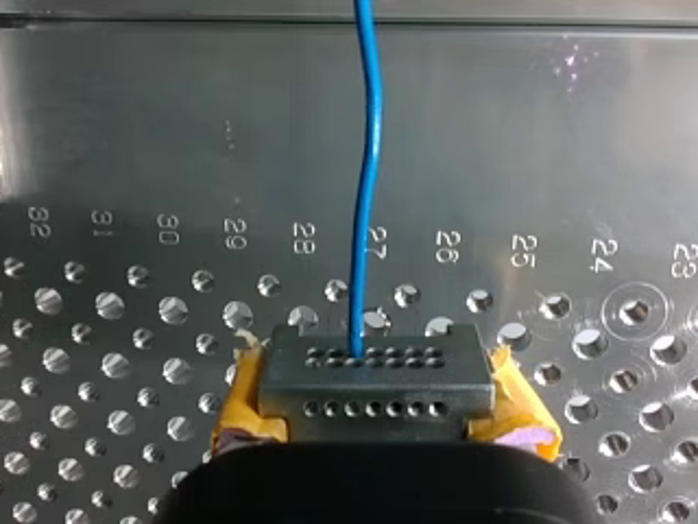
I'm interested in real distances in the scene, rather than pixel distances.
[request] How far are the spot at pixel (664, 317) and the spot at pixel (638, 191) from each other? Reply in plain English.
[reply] That's roughly 0.035 m.
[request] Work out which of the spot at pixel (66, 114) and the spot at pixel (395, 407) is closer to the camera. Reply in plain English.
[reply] The spot at pixel (395, 407) sits closer.
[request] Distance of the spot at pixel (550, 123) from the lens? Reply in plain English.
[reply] I'd say 0.163 m.
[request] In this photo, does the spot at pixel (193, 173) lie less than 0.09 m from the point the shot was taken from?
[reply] No
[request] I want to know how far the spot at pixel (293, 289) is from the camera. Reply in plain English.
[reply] Its depth is about 0.188 m.
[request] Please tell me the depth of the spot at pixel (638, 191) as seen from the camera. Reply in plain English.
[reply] It's 0.164 m away.
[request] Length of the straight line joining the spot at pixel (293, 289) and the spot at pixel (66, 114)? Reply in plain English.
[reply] Roughly 0.079 m in a straight line.
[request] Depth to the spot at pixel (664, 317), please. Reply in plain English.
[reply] The depth is 0.172 m.
